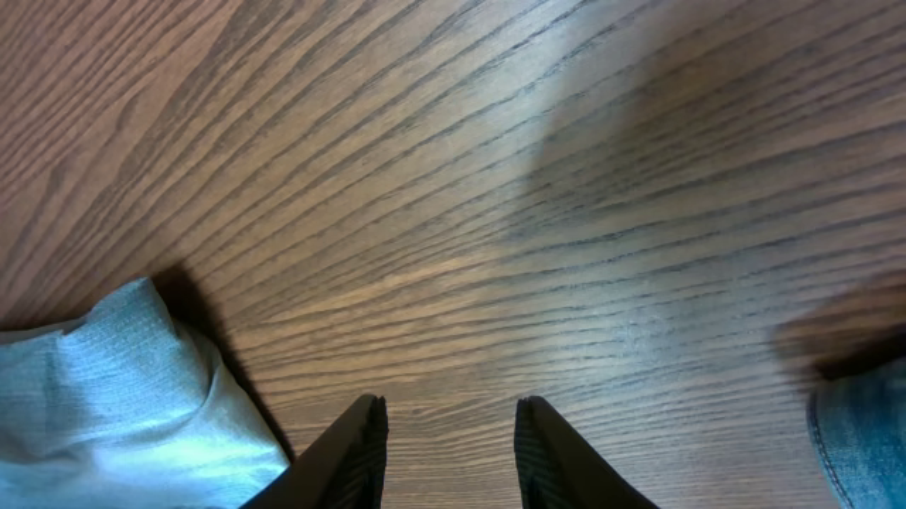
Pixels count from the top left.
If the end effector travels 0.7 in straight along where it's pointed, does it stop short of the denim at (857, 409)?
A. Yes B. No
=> A
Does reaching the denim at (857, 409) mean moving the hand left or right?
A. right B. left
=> A
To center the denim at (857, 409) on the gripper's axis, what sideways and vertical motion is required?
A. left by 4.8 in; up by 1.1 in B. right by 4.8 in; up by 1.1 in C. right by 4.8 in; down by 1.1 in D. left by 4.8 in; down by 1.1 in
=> C
